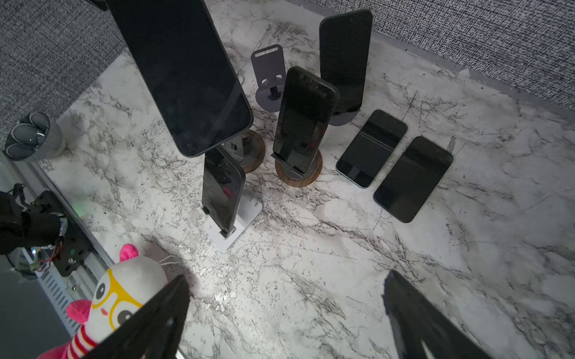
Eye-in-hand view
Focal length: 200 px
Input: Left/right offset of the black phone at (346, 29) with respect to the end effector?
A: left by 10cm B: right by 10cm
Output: B
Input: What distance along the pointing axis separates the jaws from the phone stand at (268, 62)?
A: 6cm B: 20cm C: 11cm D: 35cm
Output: D
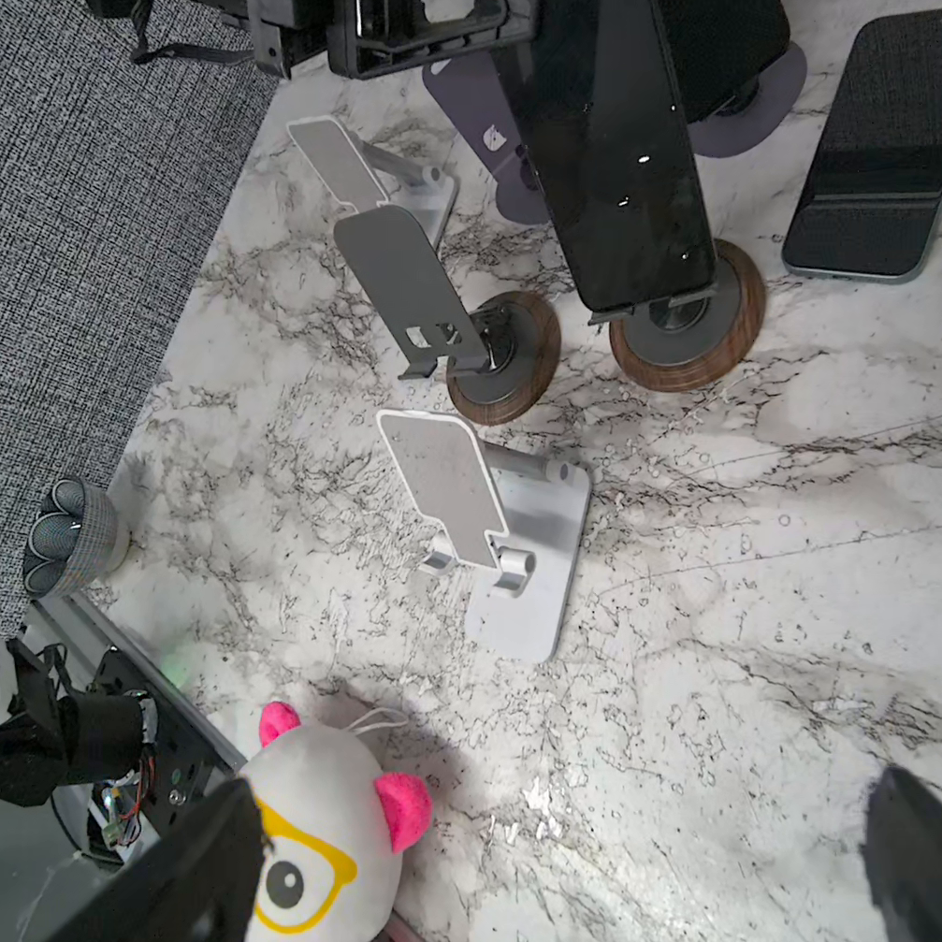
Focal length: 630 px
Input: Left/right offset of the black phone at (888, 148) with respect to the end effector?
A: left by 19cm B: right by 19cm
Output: B
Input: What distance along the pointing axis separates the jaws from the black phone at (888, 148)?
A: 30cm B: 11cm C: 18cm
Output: A
